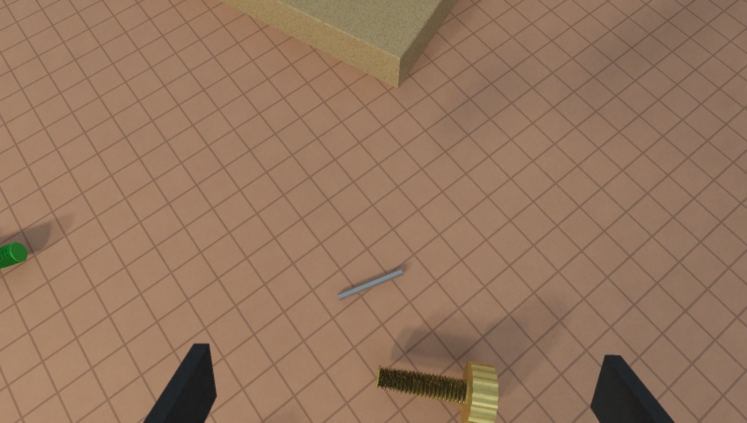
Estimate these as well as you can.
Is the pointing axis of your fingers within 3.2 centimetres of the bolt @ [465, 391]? no
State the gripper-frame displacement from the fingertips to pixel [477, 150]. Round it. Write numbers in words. right: five centimetres / up: three centimetres / forward: sixteen centimetres
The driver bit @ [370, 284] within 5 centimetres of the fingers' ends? no
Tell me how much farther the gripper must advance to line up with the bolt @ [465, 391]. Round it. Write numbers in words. six centimetres
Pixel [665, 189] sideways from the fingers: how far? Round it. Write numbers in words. right: seventeen centimetres
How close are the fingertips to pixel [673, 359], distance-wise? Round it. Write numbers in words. eighteen centimetres
